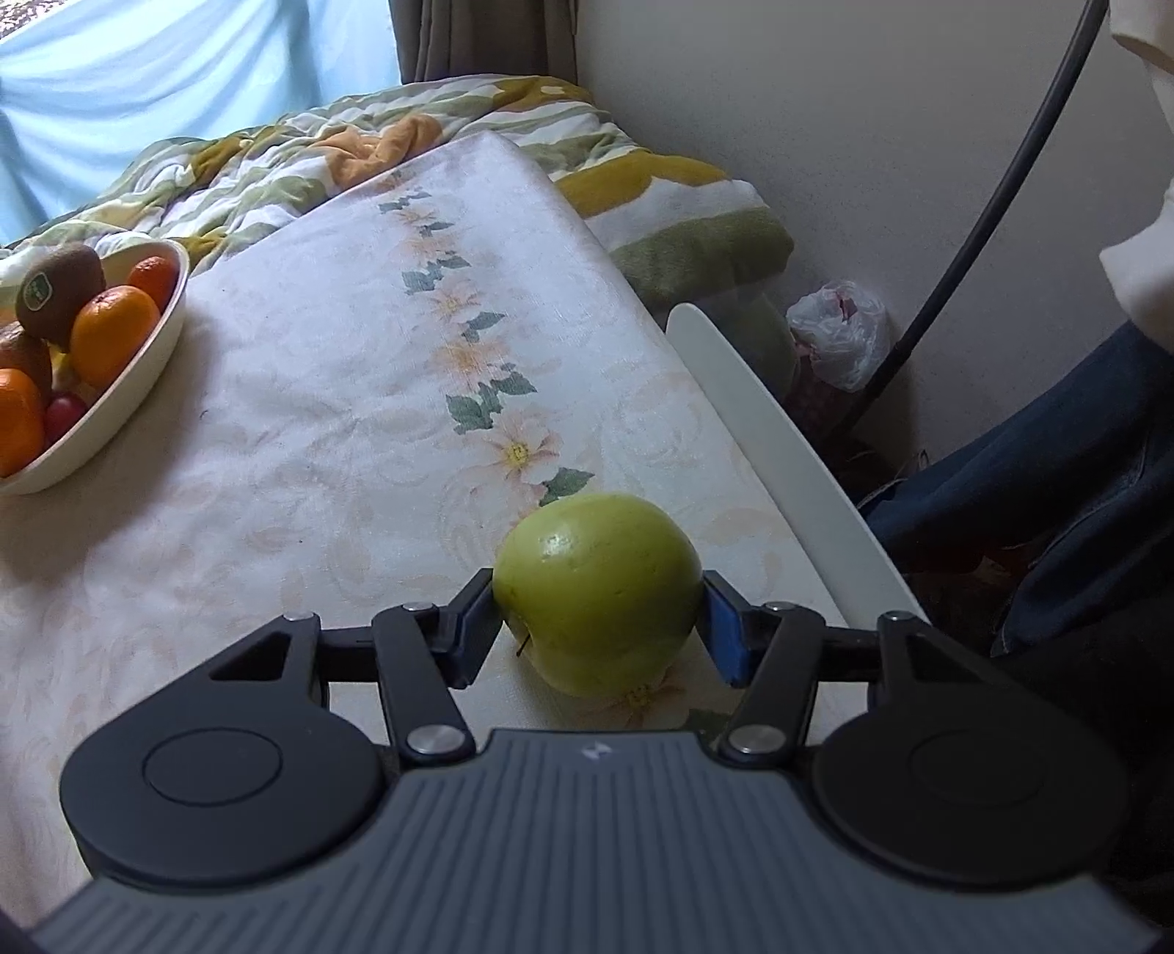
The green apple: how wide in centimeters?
4.3

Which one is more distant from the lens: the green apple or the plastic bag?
plastic bag

